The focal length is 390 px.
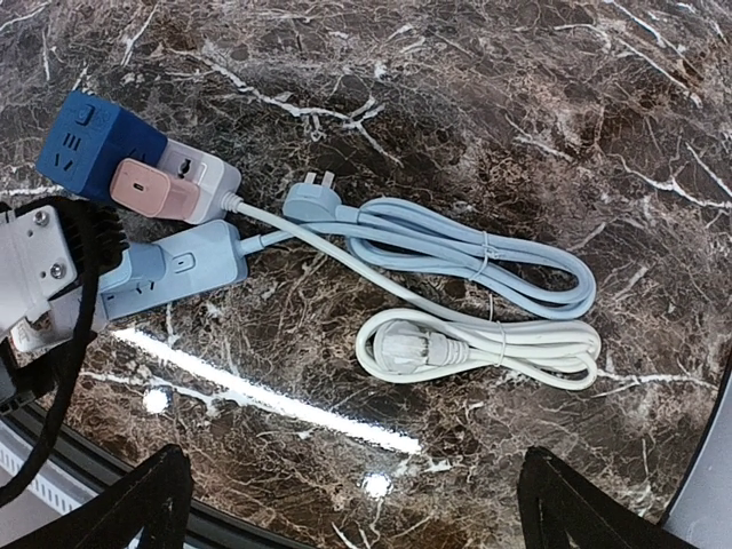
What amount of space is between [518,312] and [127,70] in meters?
0.388

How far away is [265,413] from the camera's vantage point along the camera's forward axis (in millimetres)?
275

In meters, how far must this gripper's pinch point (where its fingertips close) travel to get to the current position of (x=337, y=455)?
0.197

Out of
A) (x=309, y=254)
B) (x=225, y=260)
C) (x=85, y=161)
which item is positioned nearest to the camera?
(x=85, y=161)

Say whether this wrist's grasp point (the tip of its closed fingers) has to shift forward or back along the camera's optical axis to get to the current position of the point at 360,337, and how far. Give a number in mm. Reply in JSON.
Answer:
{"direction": "forward", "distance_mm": 144}

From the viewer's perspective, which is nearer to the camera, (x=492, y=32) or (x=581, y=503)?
(x=581, y=503)

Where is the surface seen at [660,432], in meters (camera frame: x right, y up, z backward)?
(0.269, -0.139, -0.253)

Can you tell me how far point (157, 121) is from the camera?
0.280 m

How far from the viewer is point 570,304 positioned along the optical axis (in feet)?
0.803

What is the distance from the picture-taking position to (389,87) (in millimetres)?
267

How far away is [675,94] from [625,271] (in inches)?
7.19

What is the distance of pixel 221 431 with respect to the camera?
0.278m

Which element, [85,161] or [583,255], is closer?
[85,161]

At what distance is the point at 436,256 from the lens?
0.242 meters

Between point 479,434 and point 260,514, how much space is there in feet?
0.620

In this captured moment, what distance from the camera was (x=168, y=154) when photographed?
246 millimetres

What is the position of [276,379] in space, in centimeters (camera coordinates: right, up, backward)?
(-5.7, -7.5, -27.5)

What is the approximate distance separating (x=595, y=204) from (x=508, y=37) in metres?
0.150

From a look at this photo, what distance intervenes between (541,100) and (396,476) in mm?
309

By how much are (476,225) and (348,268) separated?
94 millimetres

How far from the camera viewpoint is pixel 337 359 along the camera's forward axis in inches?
10.68

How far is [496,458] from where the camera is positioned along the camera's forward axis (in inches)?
10.39

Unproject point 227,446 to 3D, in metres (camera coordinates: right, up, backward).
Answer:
(-0.101, -0.135, -0.278)

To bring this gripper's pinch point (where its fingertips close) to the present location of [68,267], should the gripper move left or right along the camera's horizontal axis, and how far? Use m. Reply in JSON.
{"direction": "left", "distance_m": 0.124}

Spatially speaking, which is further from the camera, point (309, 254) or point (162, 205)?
point (309, 254)

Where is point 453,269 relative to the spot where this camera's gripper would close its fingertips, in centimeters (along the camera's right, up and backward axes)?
(6.2, 5.6, -14.9)

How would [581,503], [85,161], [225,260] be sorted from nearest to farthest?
[581,503] < [85,161] < [225,260]
